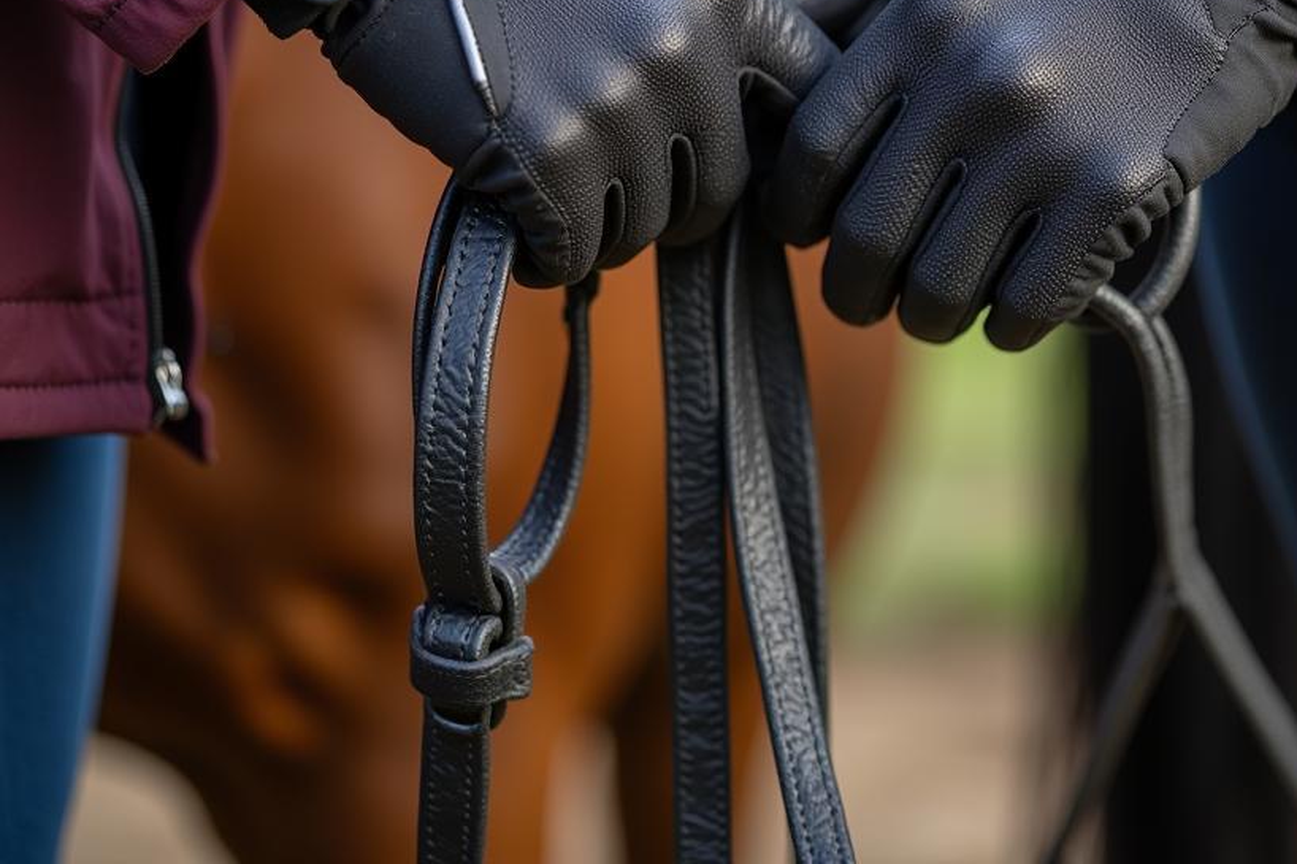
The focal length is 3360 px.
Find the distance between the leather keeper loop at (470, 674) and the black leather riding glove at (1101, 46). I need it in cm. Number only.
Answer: 24.1
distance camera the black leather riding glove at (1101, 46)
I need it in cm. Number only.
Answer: 92.4
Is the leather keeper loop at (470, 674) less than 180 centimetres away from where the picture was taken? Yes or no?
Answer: Yes
